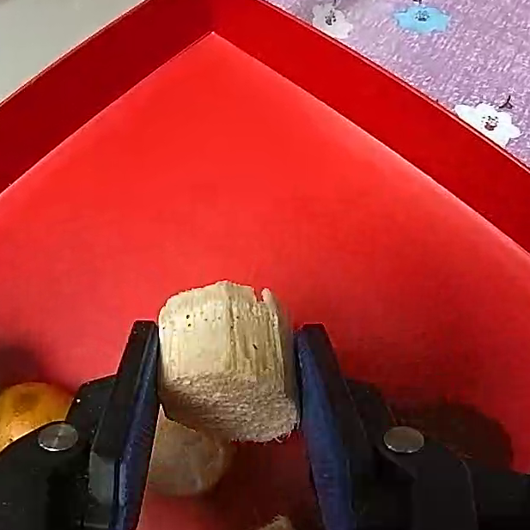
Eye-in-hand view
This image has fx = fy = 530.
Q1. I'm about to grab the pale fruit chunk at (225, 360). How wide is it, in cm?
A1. 2.6 cm

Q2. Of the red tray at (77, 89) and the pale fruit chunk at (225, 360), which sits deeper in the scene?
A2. the red tray

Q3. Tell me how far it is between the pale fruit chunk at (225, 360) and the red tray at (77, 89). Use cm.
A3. 12.7 cm

